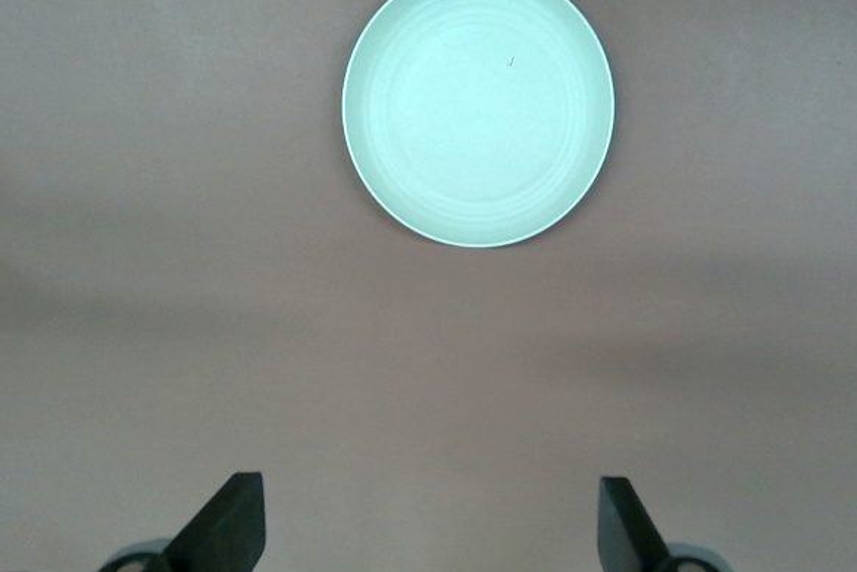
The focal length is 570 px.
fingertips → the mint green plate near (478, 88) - 39 centimetres.
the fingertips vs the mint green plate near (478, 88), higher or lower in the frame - Lower.
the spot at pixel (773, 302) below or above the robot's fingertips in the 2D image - Above.
